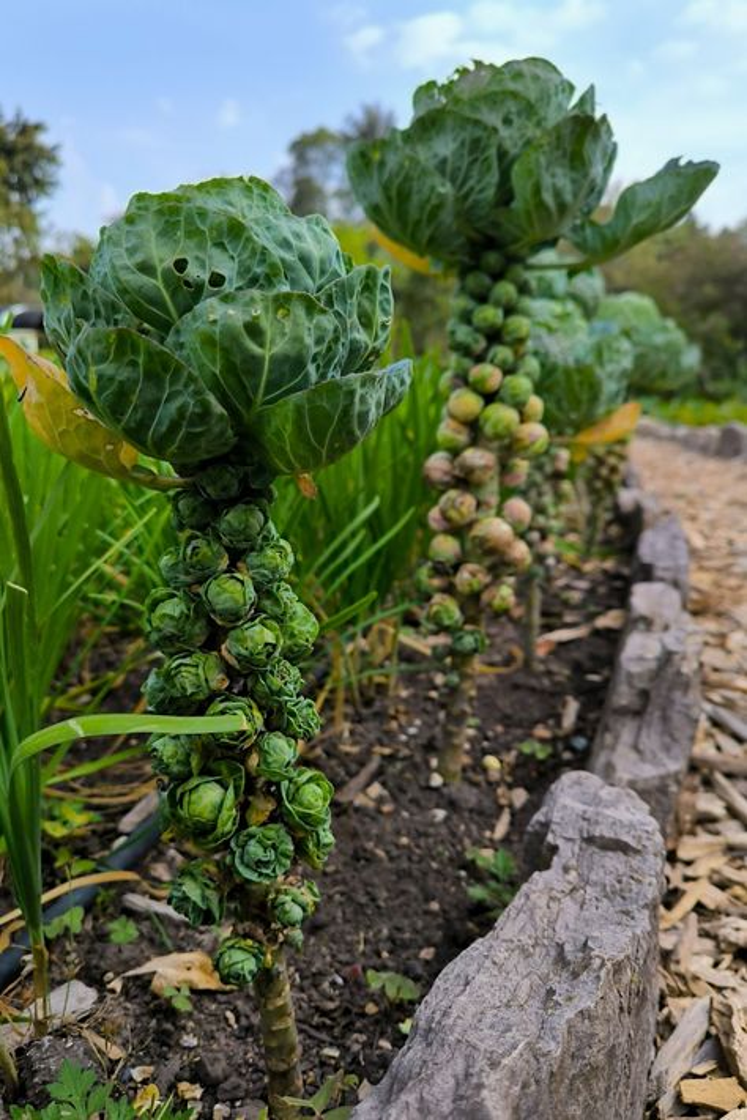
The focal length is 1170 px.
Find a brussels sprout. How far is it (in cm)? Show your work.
Location: (207, 805)
Endpoints: (186, 835), (237, 763)
Apparent size = sqrt((237 - 186)^2 + (835 - 763)^2) = 88 px
Actual size: about 4.9 cm
Depth = focal length * actual size / apparent size = 1170 * 4.9 / 88 = 65.1 cm
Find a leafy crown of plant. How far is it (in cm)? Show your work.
Location: (512, 169)
Endpoints: (349, 159), (705, 185)
Apparent size = sqrt((705 - 349)^2 + (185 - 159)^2) = 357 px
Actual size: about 30.0 cm
Depth = focal length * actual size / apparent size = 1170 * 30.0 / 357 = 98.3 cm
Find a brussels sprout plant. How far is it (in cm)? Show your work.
Location: (494, 229)
Endpoints: (449, 777), (525, 59)
Apparent size = sqrt((525 - 449)^2 + (777 - 59)^2) = 722 px
Actual size: about 62.6 cm
Depth = focal length * actual size / apparent size = 1170 * 62.6 / 722 = 101.4 cm
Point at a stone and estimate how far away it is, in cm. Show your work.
Location: (664, 555)
Endpoints: (659, 519), (683, 600)
Apparent size = sqrt((683 - 659)^2 + (600 - 519)^2) = 84 px
Actual size: about 12.4 cm
Depth = focal length * actual size / apparent size = 1170 * 12.4 / 84 = 172.7 cm
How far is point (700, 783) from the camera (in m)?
1.231
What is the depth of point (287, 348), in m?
0.620
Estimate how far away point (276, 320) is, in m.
0.612
